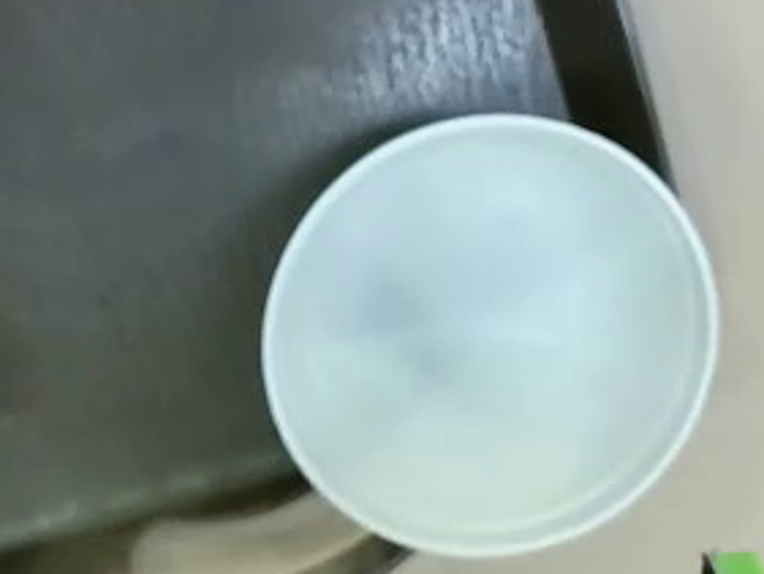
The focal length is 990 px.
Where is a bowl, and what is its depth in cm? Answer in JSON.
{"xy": [490, 335], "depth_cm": 28.9}
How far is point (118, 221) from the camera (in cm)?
28.5
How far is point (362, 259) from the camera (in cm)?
28.1
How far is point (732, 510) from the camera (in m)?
0.329
